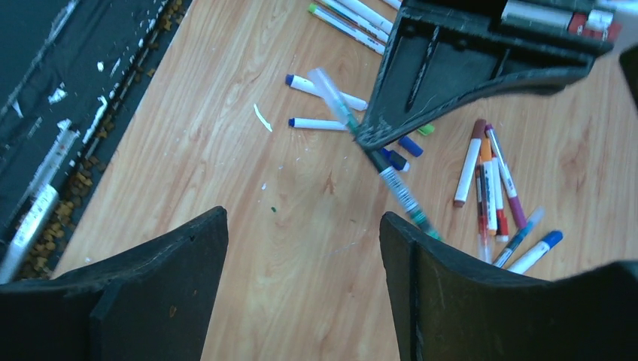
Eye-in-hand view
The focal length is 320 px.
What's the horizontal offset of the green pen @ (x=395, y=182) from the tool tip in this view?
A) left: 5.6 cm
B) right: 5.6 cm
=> B)
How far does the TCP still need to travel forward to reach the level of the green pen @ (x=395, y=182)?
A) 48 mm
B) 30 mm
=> A)
